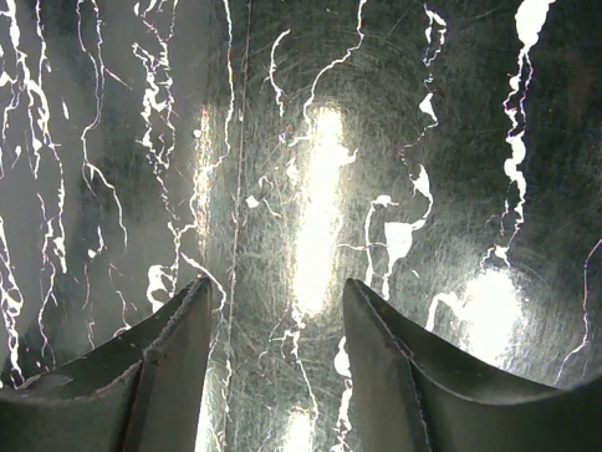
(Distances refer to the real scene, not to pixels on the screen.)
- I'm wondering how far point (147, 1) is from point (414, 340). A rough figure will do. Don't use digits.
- Twenty-four centimetres.
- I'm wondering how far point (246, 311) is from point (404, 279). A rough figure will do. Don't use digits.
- Ten centimetres.
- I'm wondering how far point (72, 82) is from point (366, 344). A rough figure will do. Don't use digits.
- Twenty-seven centimetres.
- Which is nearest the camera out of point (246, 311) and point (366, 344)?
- Point (366, 344).
